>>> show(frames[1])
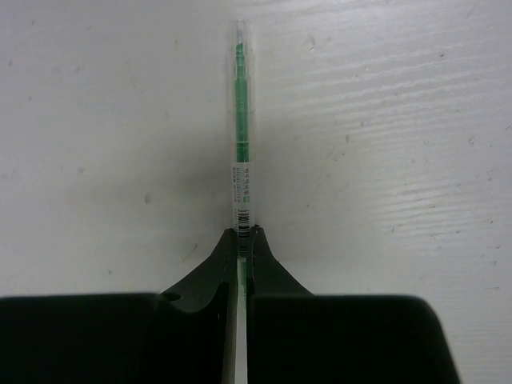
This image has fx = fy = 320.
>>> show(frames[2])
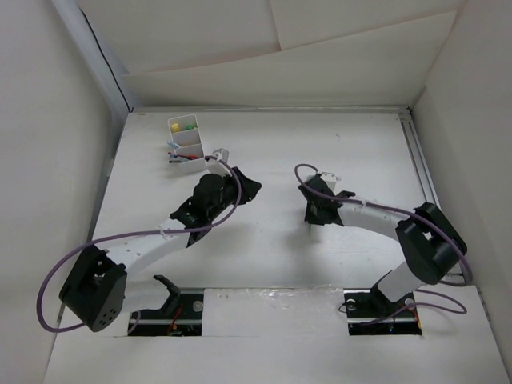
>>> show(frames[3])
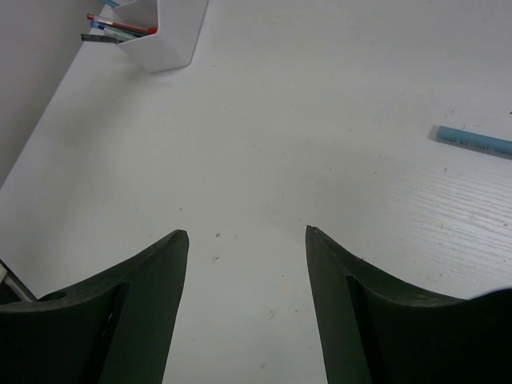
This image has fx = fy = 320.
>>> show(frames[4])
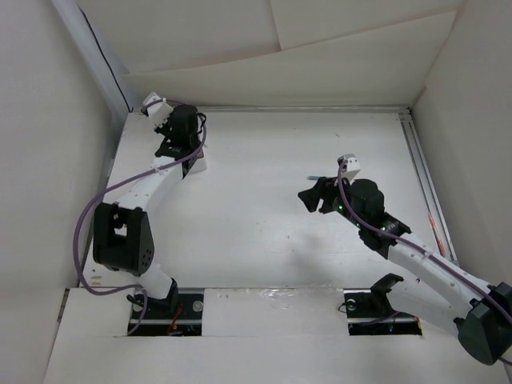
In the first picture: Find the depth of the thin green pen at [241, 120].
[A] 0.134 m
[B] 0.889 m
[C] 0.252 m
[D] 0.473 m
A
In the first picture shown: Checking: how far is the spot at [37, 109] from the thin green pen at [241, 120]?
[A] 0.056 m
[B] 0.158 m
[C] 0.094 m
C
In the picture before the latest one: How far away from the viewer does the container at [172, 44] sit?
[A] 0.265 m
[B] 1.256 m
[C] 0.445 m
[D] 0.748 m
C
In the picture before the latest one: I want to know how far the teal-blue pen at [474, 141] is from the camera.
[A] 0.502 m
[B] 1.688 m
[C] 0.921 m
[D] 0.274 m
D
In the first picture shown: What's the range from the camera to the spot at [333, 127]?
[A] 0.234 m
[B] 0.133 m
B
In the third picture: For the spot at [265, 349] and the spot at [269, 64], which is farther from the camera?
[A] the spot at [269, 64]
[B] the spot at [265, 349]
A
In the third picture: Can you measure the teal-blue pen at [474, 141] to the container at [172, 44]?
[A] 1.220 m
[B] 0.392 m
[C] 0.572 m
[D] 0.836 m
B
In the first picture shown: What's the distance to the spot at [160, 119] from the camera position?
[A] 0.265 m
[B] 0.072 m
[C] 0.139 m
C
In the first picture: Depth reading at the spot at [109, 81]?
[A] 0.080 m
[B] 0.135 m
B
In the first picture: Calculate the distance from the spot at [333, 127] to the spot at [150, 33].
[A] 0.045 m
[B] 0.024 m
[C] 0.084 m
C
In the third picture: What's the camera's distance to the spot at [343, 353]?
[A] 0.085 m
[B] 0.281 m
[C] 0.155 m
A
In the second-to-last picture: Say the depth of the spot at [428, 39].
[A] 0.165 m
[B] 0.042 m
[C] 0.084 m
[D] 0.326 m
D
